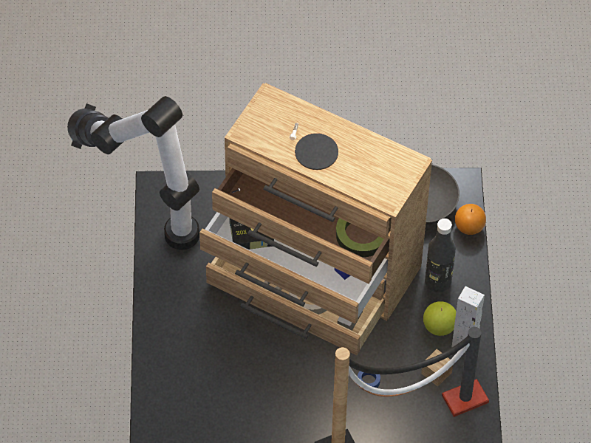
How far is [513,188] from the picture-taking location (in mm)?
6394

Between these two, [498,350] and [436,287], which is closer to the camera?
[436,287]

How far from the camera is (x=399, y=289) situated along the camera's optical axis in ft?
16.840

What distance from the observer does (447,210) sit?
5.304 metres

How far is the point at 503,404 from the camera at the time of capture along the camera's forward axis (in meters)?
6.024

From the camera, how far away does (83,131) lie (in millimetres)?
5121

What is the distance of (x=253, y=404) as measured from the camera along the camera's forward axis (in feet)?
16.540

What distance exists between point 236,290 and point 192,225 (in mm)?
200

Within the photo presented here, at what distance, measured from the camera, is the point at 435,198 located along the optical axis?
17.500ft

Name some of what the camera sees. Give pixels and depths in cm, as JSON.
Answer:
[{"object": "coaster", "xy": [316, 151], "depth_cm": 489.4}]

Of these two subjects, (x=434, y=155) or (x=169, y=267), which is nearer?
(x=169, y=267)

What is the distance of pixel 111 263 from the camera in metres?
6.249

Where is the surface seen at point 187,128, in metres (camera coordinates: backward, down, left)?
(-6.494, -0.258, 0.301)

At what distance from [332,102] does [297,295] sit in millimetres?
1640

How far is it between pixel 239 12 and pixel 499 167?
89.9cm

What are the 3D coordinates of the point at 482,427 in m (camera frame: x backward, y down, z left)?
(-5.017, 0.442, -0.402)

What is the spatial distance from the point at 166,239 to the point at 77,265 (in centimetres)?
103.8

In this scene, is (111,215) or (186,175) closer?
(186,175)
